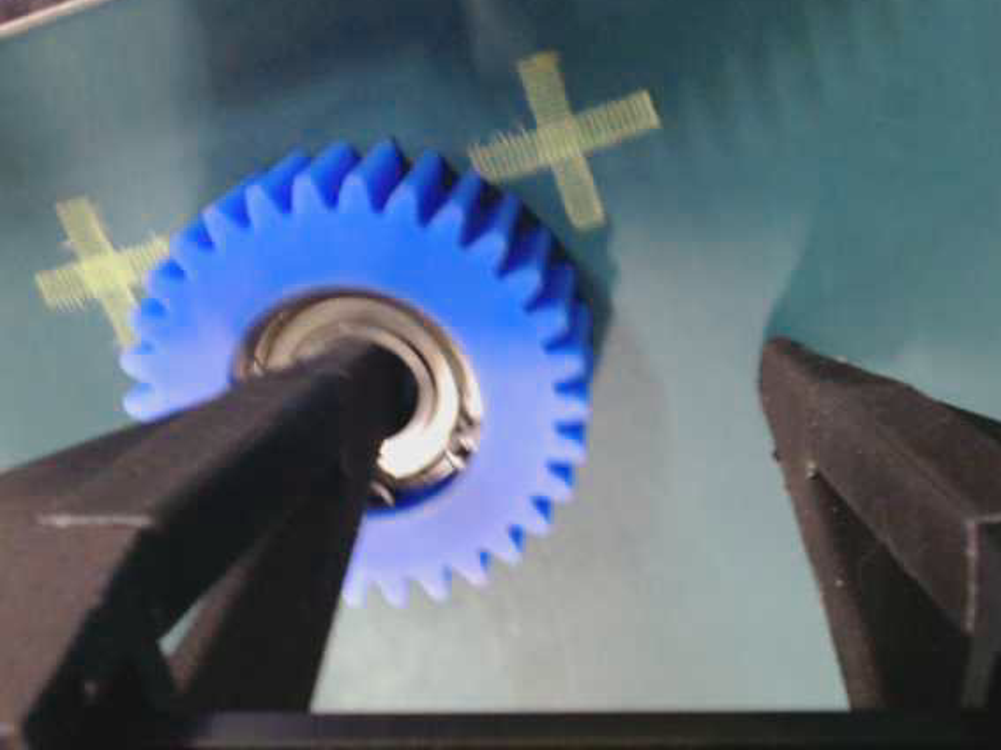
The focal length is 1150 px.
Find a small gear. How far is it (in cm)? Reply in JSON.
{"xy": [514, 316], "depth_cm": 14.9}
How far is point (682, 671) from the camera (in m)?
0.188
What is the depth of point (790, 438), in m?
0.153
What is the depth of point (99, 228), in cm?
16.3
